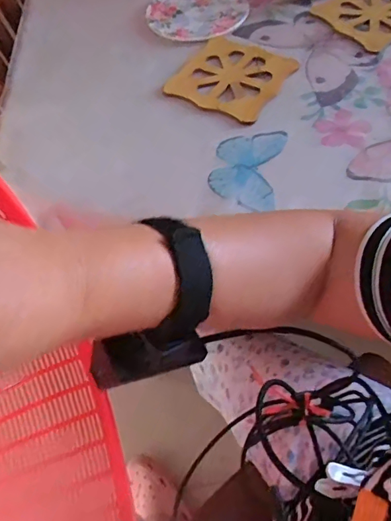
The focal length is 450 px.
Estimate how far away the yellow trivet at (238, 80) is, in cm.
61.6
